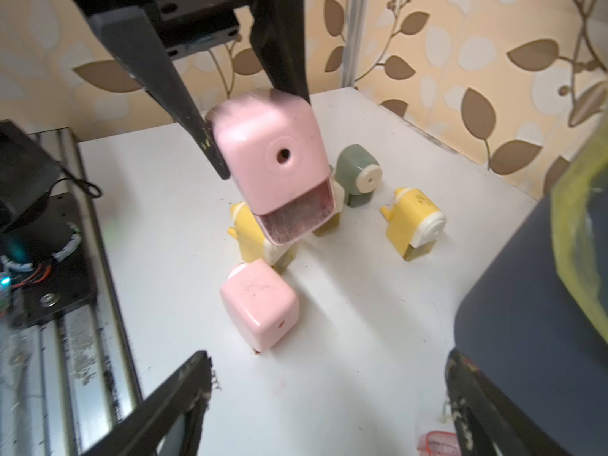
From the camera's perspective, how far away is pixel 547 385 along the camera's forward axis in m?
0.19

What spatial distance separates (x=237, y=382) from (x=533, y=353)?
268 mm

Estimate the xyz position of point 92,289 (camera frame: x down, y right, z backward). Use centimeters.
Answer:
(6.7, -24.6, -32.7)

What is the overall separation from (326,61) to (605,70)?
0.62 metres

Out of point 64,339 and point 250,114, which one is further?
point 64,339

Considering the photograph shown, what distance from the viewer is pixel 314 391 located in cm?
26.7

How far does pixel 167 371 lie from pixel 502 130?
69.5 centimetres

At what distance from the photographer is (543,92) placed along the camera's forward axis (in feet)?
1.42

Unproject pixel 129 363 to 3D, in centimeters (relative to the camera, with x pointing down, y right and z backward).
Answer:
(13.1, -18.1, -28.9)

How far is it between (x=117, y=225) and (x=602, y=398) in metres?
0.54

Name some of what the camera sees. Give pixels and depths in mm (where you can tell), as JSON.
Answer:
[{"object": "tray", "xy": [437, 441]}, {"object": "sharpener", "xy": [274, 151], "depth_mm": 134}]

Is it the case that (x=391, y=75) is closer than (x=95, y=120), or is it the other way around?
(x=95, y=120)

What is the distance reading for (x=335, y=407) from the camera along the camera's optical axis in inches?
10.18

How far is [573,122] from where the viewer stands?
0.41 m

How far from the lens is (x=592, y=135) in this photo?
0.408 ft

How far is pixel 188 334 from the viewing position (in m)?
0.30

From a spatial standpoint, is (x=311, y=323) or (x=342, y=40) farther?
(x=342, y=40)

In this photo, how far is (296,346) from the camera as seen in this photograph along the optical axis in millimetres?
296
